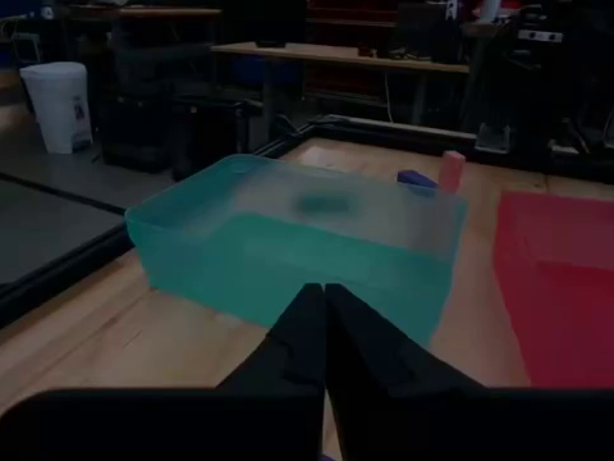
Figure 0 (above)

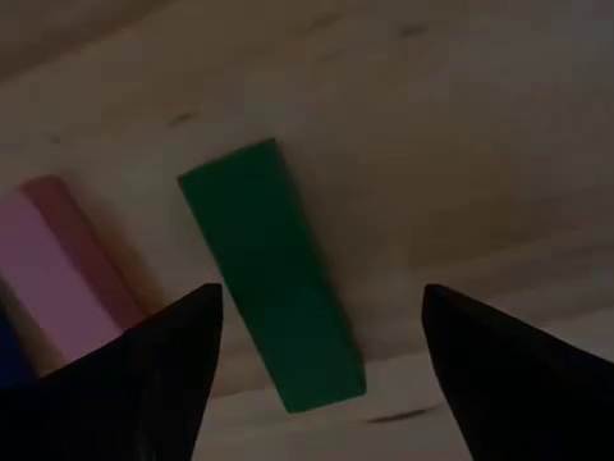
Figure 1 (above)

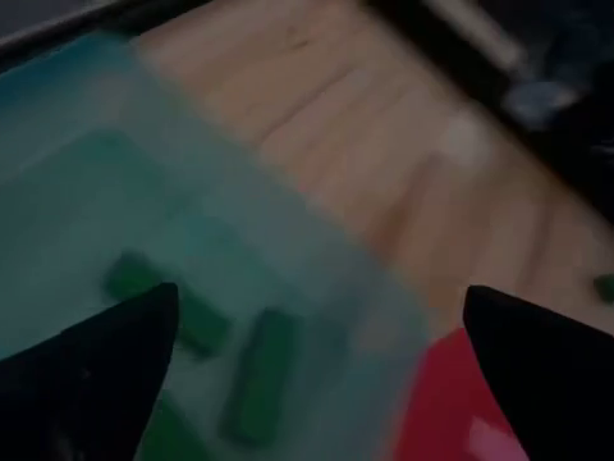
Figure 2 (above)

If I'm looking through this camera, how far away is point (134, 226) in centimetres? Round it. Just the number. 26
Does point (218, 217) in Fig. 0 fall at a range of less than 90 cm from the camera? Yes
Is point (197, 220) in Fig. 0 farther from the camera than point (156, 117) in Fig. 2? Yes
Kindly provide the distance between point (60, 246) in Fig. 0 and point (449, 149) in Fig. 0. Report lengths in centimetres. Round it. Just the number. 196
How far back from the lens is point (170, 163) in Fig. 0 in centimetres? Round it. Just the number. 288
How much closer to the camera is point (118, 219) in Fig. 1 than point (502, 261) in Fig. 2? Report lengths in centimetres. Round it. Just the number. 27
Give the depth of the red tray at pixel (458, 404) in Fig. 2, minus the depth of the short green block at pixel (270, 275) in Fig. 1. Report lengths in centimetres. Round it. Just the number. 19
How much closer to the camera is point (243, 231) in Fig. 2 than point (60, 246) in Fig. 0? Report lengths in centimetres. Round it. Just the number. 170
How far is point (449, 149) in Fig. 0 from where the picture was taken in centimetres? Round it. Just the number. 72
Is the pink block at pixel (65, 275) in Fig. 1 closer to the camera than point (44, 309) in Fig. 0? Yes
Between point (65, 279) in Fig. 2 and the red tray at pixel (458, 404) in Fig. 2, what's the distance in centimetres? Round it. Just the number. 27
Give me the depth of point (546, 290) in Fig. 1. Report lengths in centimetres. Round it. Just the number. 12
